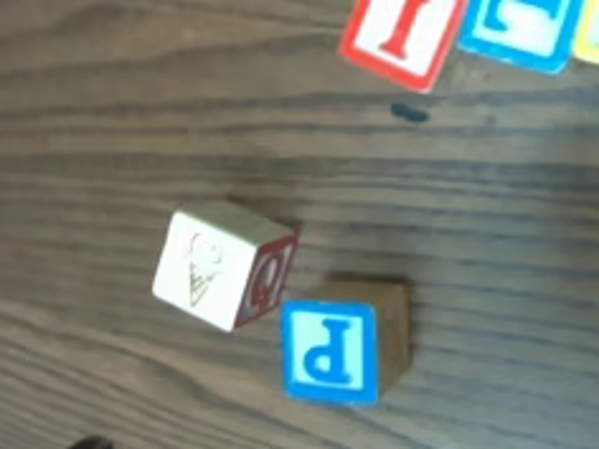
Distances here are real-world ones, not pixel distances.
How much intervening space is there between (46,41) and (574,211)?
19.9 cm

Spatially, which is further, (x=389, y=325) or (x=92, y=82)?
(x=92, y=82)

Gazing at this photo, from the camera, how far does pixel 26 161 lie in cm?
32.5

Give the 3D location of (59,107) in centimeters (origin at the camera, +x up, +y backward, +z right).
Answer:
(4.3, -31.5, -8.6)

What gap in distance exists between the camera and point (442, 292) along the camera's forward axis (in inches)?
10.21

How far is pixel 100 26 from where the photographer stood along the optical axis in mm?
302

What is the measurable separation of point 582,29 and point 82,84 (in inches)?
7.24

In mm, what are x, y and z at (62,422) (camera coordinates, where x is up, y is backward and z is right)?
(-75, -334, -88)

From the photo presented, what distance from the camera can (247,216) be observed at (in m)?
0.28

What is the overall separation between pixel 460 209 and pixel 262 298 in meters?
0.07

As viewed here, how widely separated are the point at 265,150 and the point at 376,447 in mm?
106

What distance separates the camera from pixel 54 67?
0.31 meters

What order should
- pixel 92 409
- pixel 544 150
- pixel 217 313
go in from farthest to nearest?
pixel 92 409 > pixel 217 313 > pixel 544 150

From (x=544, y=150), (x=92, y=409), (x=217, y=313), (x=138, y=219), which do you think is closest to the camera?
(x=544, y=150)

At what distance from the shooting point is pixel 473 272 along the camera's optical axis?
25.4cm

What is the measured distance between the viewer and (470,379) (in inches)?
10.20

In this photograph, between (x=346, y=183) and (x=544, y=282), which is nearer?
(x=544, y=282)

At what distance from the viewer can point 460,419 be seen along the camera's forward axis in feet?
0.86

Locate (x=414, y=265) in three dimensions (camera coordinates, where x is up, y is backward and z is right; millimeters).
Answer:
(-13, -262, 38)

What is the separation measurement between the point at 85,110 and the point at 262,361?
0.11 meters

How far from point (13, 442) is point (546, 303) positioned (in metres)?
0.22

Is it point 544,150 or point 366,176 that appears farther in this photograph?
point 366,176

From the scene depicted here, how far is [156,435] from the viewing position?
0.32 m
